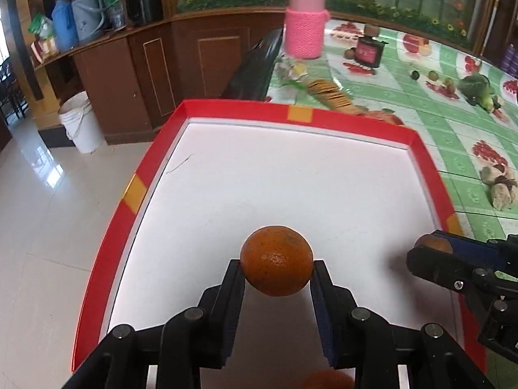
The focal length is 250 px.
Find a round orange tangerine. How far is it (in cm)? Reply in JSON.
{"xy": [276, 266], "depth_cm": 10.1}
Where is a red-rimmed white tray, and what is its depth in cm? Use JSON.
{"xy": [420, 147], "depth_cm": 23.2}
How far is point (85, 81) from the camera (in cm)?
100.1
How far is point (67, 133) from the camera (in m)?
1.217
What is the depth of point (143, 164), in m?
0.177
